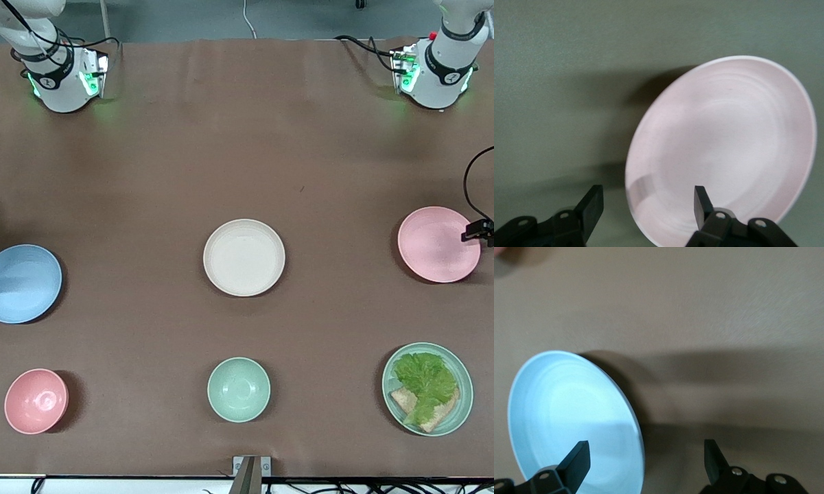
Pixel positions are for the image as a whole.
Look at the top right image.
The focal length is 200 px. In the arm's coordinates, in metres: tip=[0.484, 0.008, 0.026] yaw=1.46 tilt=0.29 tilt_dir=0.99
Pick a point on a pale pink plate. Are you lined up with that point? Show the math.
Pale pink plate: at (721, 149)
Going straight down, the gripper lands at: (643, 188)
Gap right in the picture ≈ 0.084 m
Gap up in the picture ≈ 0.026 m
Picture right, in the arm's axes = (cos(yaw), sin(yaw)) = (cos(1.46), sin(1.46)) = (0.111, 0.994)
Picture up, in the arm's axes = (-sin(yaw), cos(yaw)) = (-0.994, 0.111)
Move = gap right × picture right + gap up × picture up = 0.084 × (0.111, 0.994) + 0.026 × (-0.994, 0.111) = (-0.017, 0.086) m
New position = tip + move = (0.484, 0.008) + (-0.017, 0.086) = (0.467, 0.094) m
Distance to move = √((-0.017)² + 0.086²) = 0.088 m
Lined up (within 0.02 m)? 0.088 ≥ 0.02, so no
